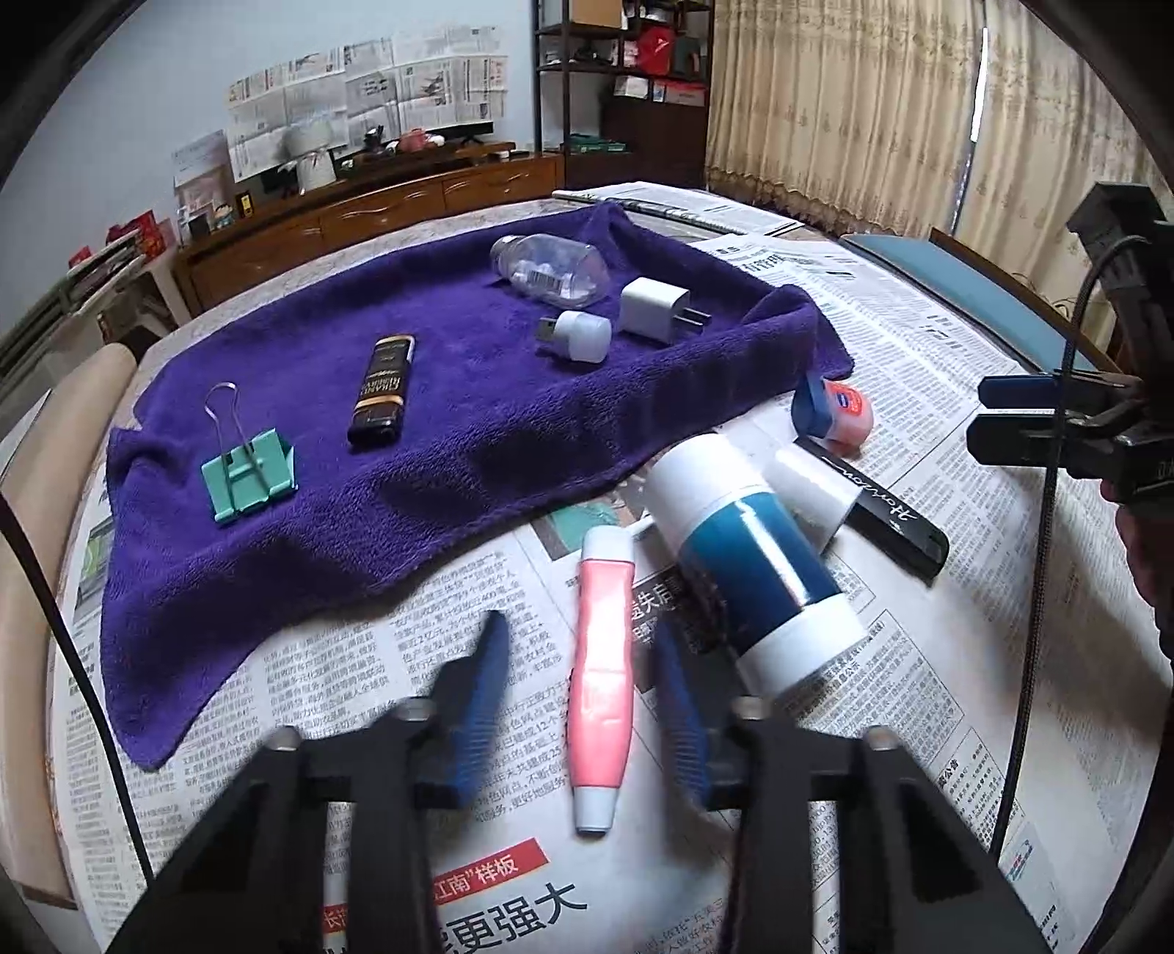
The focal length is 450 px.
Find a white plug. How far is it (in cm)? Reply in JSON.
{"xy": [654, 309], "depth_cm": 20.8}
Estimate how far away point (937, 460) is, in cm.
17.9
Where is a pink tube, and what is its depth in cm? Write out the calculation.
Position in the image: (604, 661)
Edges: (571, 681), (634, 684)
Size in the image = √((634 - 571)² + (684 - 681)²) = 63 px
True size ≈ 1.6 cm
Distance = focal length × true size / size in the image = 450 × 1.6 / 63 = 11.4 cm
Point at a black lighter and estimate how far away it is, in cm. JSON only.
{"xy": [382, 390], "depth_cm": 18.2}
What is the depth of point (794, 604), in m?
0.095
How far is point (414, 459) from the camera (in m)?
0.124
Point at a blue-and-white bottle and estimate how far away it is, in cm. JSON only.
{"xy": [749, 573], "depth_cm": 10.3}
